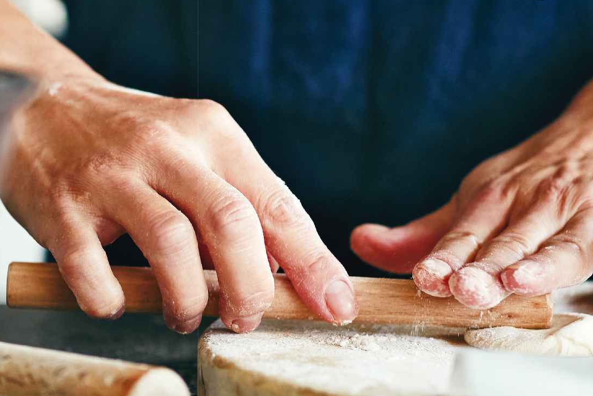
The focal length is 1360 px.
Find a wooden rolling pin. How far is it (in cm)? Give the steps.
Position in the image: (287, 299)
Edge pixels: (12, 285), (552, 313)
Size in the image = sqrt((552 - 12)^2 + (313 - 285)^2) = 541 px
True size ≈ 25.0 cm
Depth = focal length * true size / size in the image = 1360 * 25.0 / 541 = 62.8 cm
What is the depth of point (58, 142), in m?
0.648
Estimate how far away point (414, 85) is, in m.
0.729
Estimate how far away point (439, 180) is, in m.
0.747
